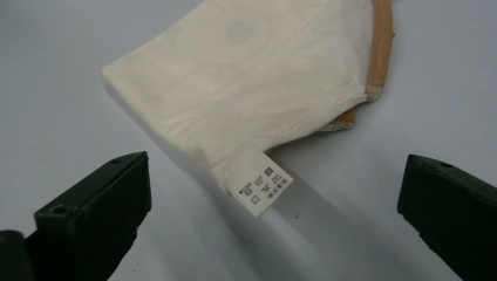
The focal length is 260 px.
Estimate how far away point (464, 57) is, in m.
0.148
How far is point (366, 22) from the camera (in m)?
0.152
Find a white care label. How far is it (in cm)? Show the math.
Location: (259, 180)
Endpoints: (240, 201), (274, 163)
Apparent span = √((274 - 240)² + (201 - 163)²) = 51 px
Physical span ≈ 1.9 cm
Depth = focal length × physical span / apparent span = 260 × 1.9 / 51 = 9.7 cm
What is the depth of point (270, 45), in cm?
16.7
